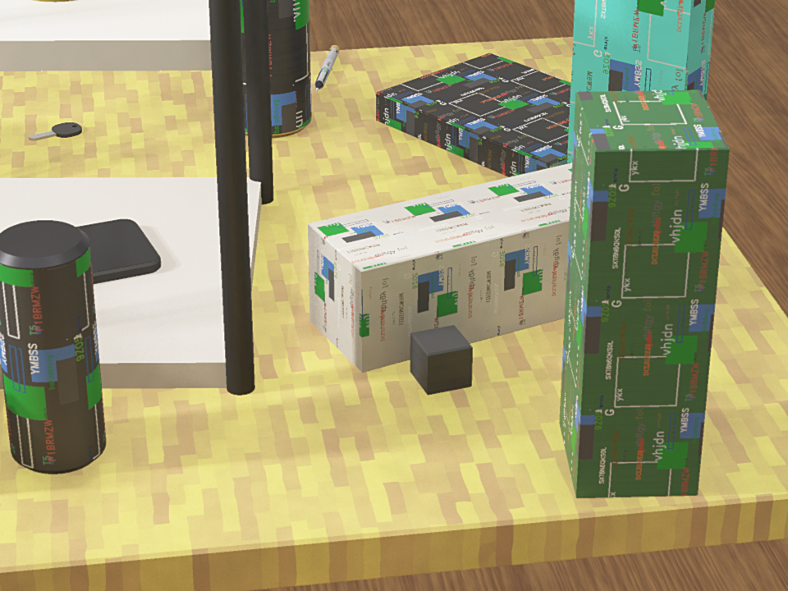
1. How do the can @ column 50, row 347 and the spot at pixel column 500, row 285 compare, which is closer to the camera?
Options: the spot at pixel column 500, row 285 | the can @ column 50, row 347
the can @ column 50, row 347
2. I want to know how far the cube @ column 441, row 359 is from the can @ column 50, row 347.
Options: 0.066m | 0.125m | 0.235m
0.235m
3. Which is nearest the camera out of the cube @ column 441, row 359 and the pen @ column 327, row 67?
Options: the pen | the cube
the cube
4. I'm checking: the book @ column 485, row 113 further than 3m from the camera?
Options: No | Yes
No
